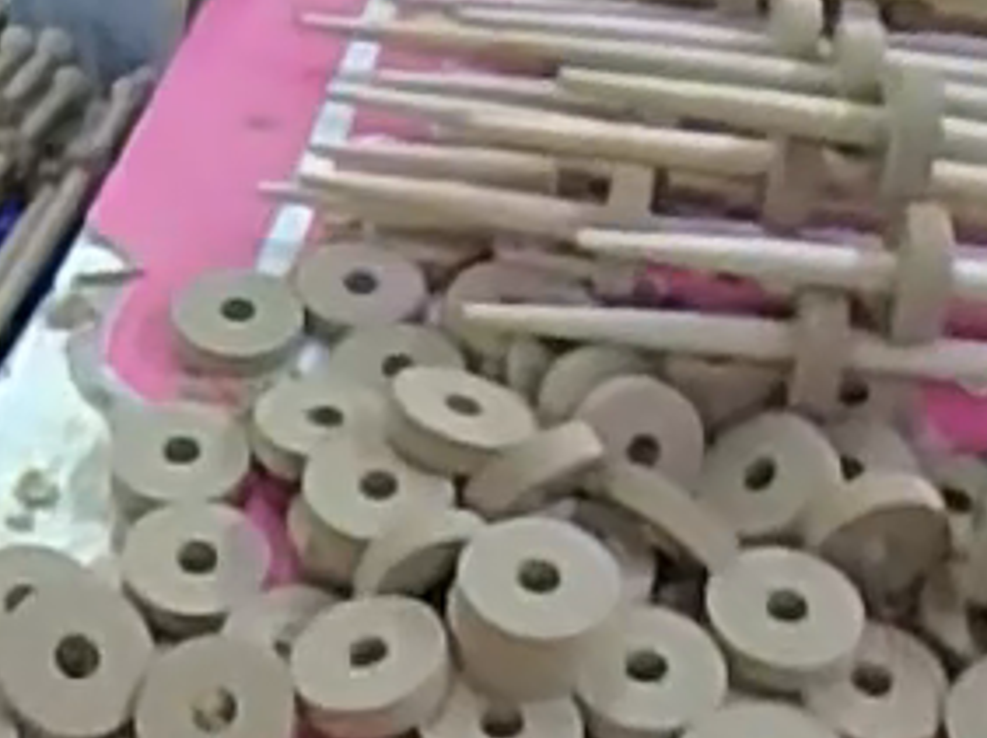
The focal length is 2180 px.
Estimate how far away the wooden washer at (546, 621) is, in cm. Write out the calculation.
Edges: (533, 515), (533, 702)
Actual span ≈ 4.1 cm
Apparent span = 702 - 515 = 187 px
Depth = focal length × actual span / apparent span = 2180 × 4.1 / 187 = 47.8 cm
